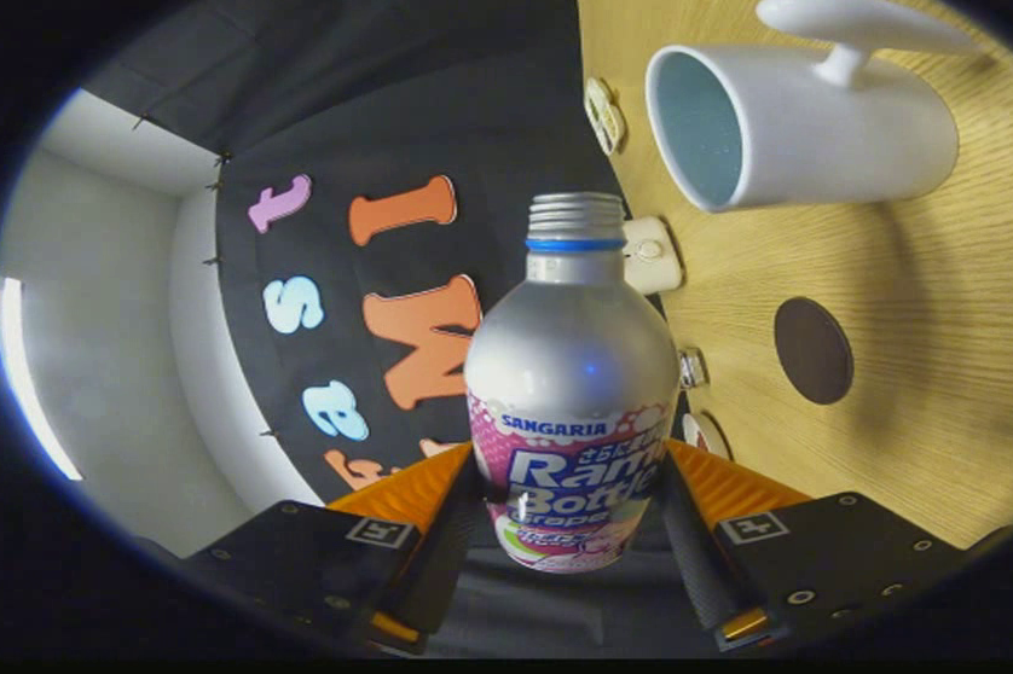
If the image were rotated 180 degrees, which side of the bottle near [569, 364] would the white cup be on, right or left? left
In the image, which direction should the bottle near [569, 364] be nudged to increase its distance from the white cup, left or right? left
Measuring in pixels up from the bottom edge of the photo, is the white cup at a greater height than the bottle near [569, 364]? yes
